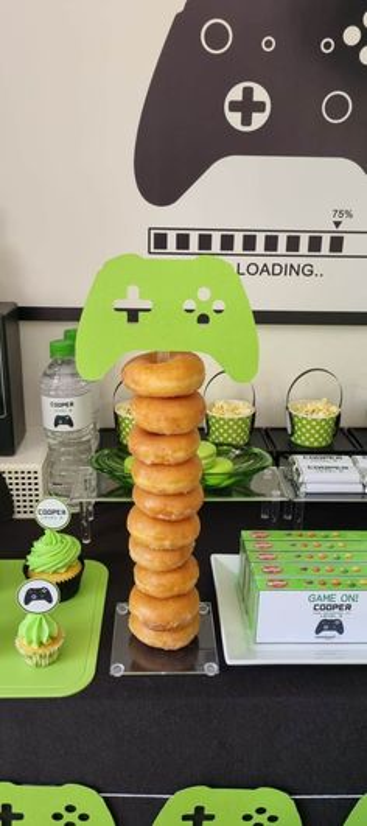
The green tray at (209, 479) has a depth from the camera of 1.3 m.
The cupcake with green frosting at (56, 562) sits 1.1 m from the camera.
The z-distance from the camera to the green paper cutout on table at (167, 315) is 1.0 m.
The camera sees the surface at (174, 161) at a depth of 1.4 m.
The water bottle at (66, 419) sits 1.3 m from the camera.
